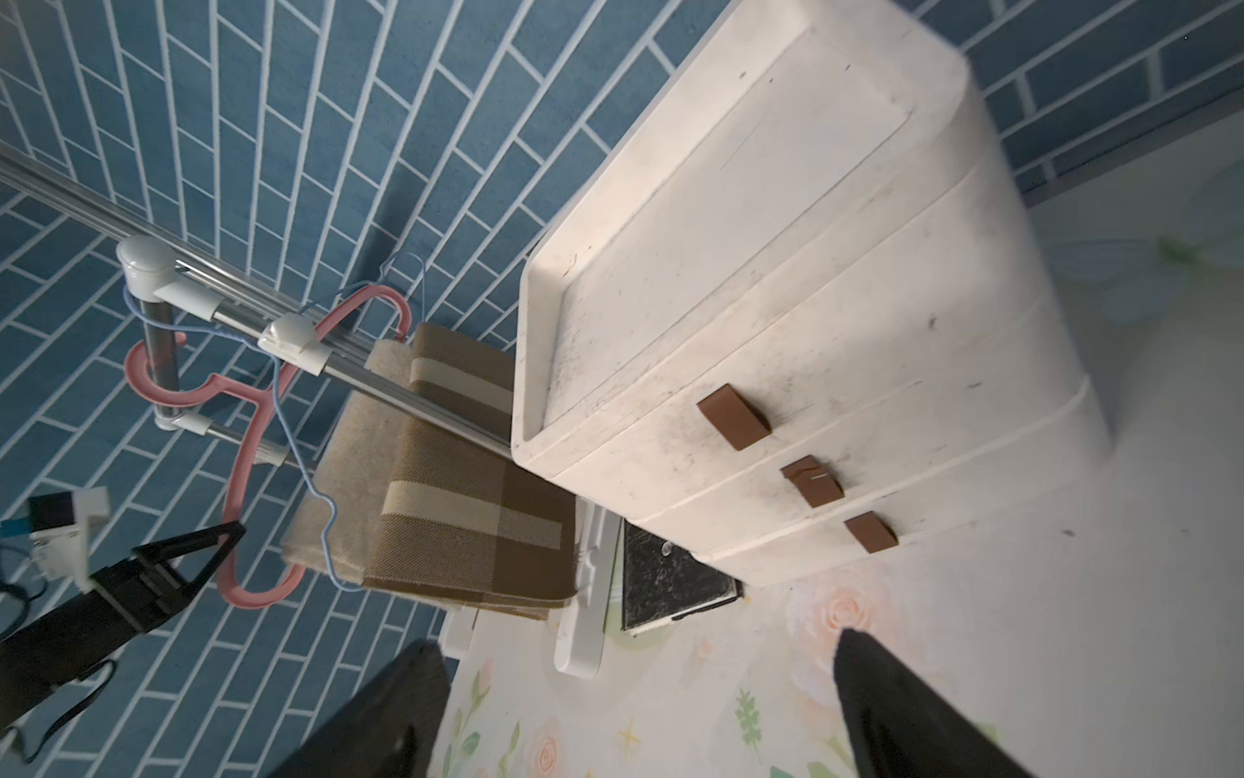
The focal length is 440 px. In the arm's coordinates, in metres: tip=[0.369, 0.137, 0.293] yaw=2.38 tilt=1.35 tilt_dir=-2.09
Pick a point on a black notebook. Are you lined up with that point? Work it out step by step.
Black notebook: at (671, 587)
Spot straight below the gripper: below the picture
Gap right in the picture ≈ -0.216 m
Gap up in the picture ≈ 0.160 m
Picture right, in the arm's axes = (cos(yaw), sin(yaw)) = (cos(2.38), sin(2.38)) = (-0.724, 0.690)
Picture up, in the arm's axes = (-sin(yaw), cos(yaw)) = (-0.690, -0.724)
Move = gap right × picture right + gap up × picture up = -0.216 × (-0.724, 0.690) + 0.160 × (-0.690, -0.724) = (0.046, -0.265) m
New position = tip + move = (0.369, 0.137) + (0.046, -0.265) = (0.415, -0.128) m
Distance to move = √(0.046² + (-0.265)²) = 0.269 m
Lined up (within 0.02 m)? 0.269 ≥ 0.02, so no
